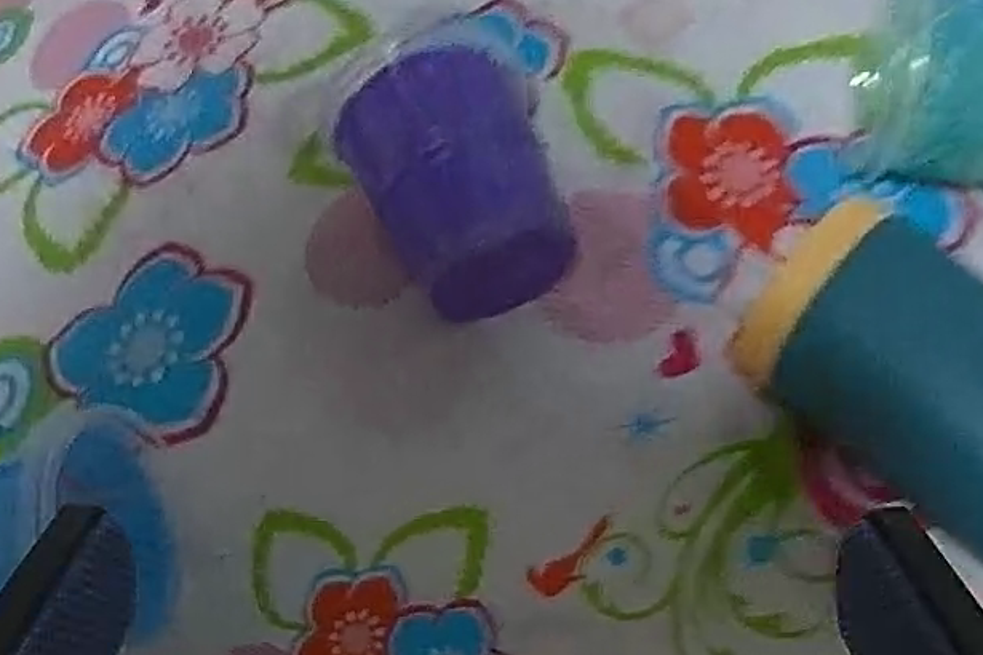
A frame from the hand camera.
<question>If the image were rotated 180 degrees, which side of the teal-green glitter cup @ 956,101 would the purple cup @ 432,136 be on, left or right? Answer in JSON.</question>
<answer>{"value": "right"}</answer>
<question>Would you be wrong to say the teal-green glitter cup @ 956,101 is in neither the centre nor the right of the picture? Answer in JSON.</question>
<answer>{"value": "yes"}</answer>
